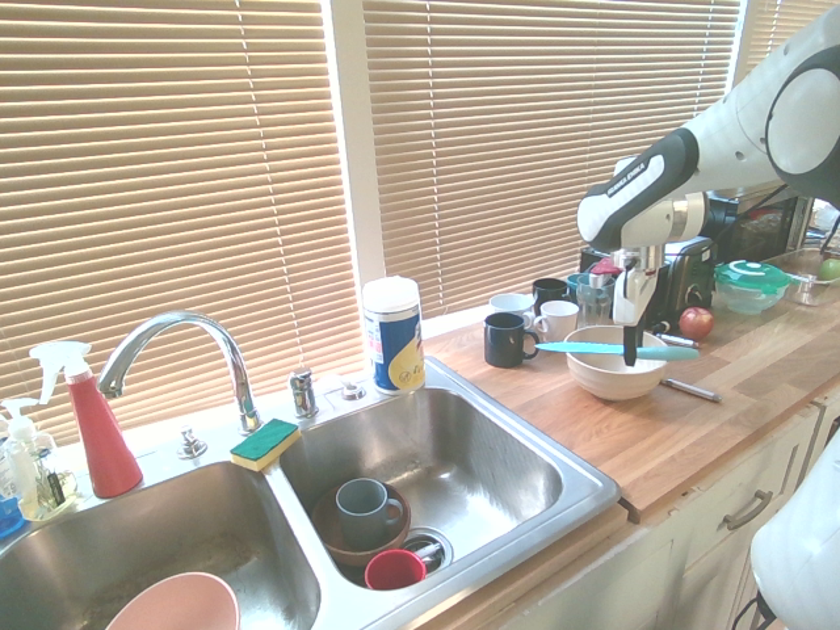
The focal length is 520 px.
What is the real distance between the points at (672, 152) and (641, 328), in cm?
43.5
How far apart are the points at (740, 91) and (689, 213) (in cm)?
23.6
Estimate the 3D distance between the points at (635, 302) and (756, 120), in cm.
35.9
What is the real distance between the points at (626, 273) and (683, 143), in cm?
27.7
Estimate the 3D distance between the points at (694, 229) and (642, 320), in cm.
24.0
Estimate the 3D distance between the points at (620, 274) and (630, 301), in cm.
4.8
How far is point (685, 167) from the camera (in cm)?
56.1
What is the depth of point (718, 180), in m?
0.558
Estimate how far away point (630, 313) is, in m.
0.808
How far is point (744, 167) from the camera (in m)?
0.529
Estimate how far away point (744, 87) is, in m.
0.496
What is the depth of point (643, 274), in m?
0.841
